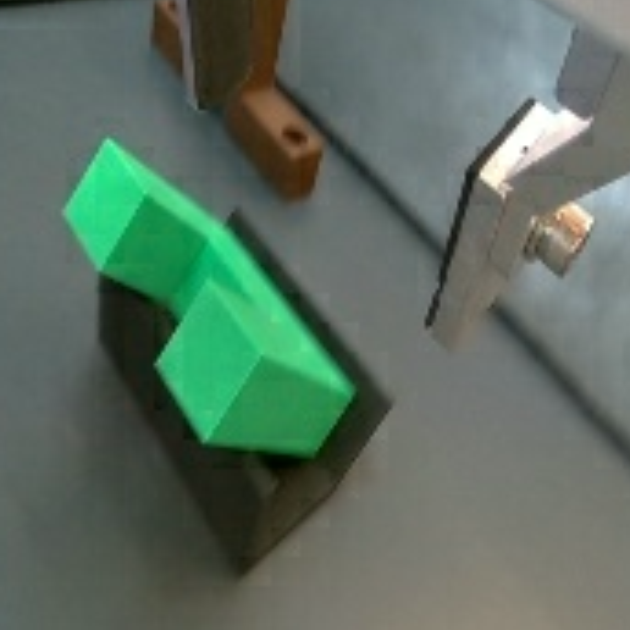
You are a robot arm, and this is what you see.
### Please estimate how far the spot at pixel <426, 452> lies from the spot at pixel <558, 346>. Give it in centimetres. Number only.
12.3

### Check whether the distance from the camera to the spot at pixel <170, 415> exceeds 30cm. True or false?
false

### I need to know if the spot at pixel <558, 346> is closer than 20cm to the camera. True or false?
false

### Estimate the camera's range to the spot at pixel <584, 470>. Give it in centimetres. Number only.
33.8

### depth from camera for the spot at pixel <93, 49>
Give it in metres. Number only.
0.441

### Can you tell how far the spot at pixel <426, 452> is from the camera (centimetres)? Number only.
31.1

